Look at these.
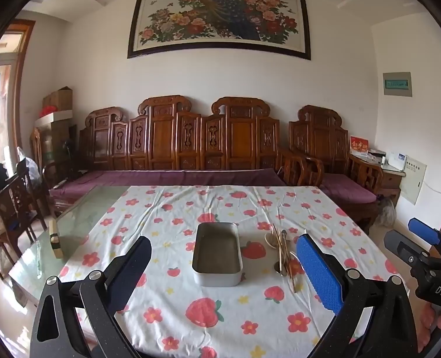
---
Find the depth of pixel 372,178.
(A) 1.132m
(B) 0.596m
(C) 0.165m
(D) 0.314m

(A) 1.132m

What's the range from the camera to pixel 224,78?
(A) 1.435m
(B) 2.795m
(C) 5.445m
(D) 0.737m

(A) 1.435m

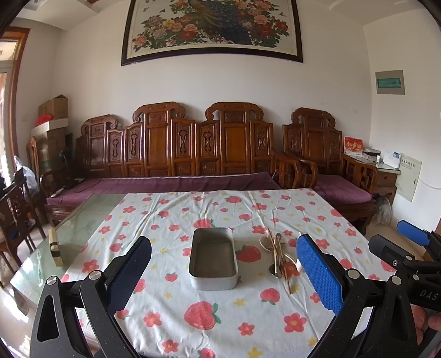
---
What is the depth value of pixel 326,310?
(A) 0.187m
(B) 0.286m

(B) 0.286m

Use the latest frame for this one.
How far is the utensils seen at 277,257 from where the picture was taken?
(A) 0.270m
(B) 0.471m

(B) 0.471m

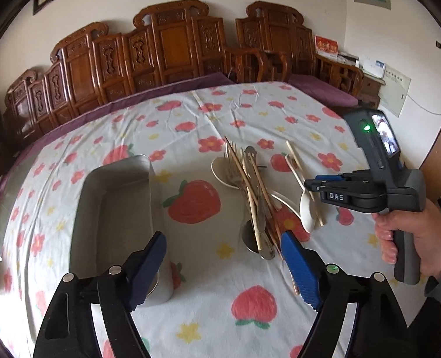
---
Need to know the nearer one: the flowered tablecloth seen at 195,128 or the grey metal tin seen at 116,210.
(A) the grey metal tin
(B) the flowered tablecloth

(A) the grey metal tin

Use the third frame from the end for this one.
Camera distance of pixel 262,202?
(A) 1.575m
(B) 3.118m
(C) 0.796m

(C) 0.796m

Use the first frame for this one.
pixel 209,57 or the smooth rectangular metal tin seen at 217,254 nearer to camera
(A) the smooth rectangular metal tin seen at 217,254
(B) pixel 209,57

(A) the smooth rectangular metal tin seen at 217,254

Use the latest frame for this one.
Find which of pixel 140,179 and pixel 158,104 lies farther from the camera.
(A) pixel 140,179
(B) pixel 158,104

(B) pixel 158,104

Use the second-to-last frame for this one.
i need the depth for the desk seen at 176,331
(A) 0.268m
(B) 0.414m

(A) 0.268m

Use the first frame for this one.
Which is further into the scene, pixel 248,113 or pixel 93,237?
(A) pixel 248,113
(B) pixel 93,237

(A) pixel 248,113

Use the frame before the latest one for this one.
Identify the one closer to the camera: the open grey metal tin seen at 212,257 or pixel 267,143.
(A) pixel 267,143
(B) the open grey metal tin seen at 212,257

(B) the open grey metal tin seen at 212,257

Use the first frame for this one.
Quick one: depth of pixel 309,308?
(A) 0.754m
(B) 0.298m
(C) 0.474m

(B) 0.298m

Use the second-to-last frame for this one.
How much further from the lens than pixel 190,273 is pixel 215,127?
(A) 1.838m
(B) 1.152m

(B) 1.152m

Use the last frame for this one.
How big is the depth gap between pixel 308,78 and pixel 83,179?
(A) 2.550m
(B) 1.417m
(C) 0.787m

(C) 0.787m

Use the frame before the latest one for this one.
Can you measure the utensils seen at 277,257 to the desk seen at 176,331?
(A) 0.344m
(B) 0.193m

(A) 0.344m

